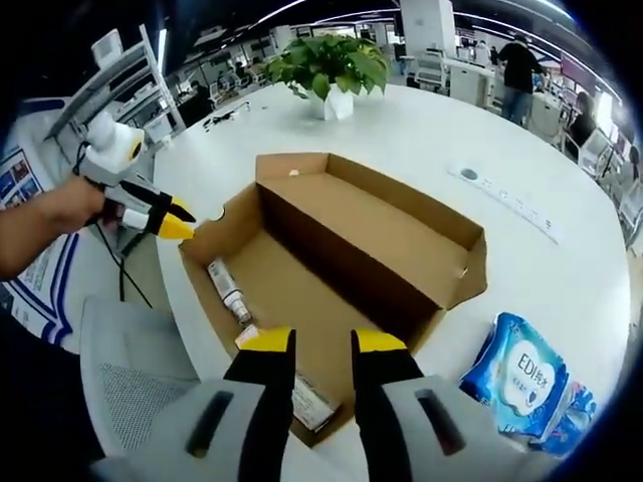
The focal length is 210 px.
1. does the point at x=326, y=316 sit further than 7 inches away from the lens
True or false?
True.
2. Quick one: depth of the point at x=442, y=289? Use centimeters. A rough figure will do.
About 16 centimeters.
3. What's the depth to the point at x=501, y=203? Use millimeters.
About 292 millimeters.
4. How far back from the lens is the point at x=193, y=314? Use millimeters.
About 278 millimeters.
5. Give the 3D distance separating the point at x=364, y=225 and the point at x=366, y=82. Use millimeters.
About 519 millimeters.
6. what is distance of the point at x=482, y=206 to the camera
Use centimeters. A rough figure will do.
About 30 centimeters.
